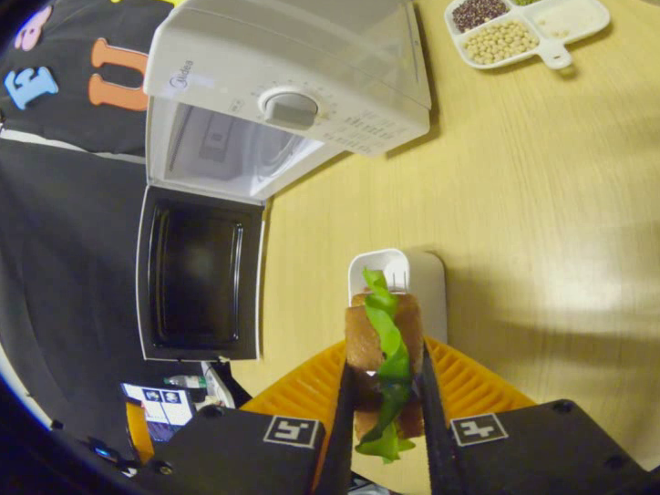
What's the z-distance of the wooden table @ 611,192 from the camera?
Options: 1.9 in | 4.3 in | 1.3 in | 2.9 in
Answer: 4.3 in
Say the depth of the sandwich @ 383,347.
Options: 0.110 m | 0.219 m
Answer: 0.110 m
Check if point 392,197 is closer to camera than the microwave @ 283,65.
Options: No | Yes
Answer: No
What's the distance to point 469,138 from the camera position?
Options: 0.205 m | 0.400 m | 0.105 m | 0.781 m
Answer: 0.205 m
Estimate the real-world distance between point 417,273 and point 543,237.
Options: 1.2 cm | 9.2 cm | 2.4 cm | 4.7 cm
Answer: 9.2 cm
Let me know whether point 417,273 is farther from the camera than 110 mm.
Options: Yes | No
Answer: Yes
